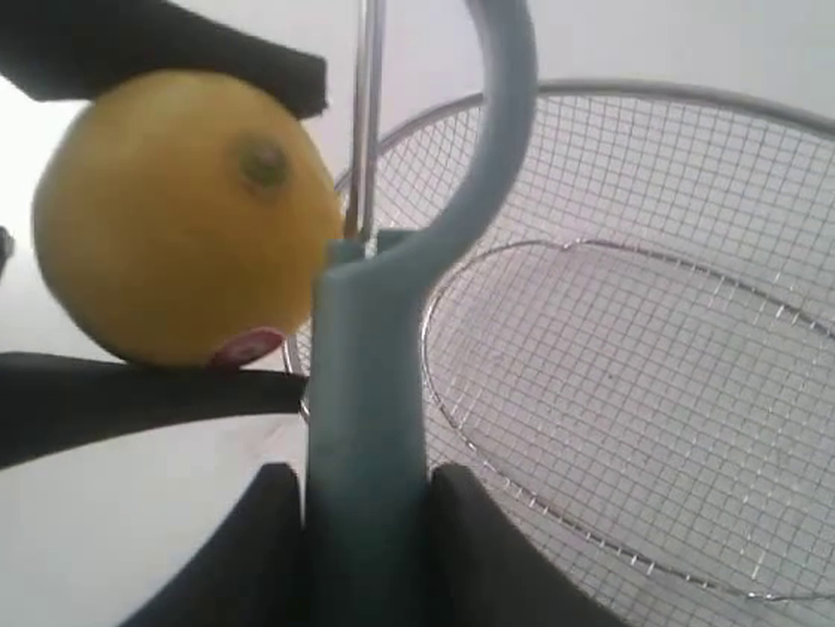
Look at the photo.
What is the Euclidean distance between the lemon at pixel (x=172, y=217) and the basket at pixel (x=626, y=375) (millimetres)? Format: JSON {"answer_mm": 260}
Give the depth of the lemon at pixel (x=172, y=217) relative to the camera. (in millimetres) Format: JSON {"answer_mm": 122}
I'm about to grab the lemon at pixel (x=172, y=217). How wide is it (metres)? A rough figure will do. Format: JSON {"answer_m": 0.06}
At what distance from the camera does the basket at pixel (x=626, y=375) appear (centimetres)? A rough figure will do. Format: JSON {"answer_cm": 33}
